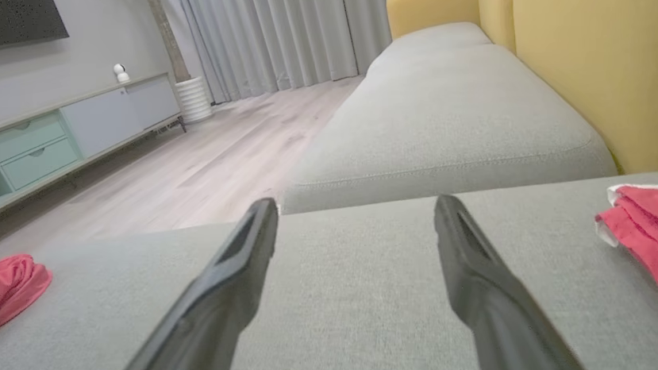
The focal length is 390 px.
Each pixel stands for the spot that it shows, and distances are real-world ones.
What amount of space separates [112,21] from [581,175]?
3.535 meters

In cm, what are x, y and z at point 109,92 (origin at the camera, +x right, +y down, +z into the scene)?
(-141.2, -59.8, 256.9)

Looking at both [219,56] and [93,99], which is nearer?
[93,99]

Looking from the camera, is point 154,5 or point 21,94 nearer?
point 21,94

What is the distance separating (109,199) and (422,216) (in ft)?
6.791

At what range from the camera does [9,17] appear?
90.24 inches

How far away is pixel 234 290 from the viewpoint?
0.081 metres

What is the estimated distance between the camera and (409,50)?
1.816 m

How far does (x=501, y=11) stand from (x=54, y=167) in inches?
93.32

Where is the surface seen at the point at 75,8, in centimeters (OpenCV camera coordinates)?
(-180.1, -125.9, 280.4)

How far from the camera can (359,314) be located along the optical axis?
0.293m

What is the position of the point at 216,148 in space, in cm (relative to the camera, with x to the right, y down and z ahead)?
(-70.9, -22.9, 250.2)

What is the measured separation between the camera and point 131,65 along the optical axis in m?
3.264

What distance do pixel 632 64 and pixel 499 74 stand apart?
1.523ft

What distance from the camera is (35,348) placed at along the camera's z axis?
370 mm

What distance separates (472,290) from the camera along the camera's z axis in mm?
80

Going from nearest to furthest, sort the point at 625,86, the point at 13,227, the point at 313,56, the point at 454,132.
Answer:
the point at 625,86, the point at 454,132, the point at 13,227, the point at 313,56

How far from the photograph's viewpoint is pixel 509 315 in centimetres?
7.1

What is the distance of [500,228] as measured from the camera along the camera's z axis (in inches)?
13.81

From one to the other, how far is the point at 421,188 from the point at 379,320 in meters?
0.371

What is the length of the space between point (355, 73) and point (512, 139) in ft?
11.073

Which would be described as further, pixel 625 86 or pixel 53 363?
pixel 625 86

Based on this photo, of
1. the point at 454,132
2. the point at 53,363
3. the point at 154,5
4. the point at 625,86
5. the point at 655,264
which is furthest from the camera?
the point at 154,5
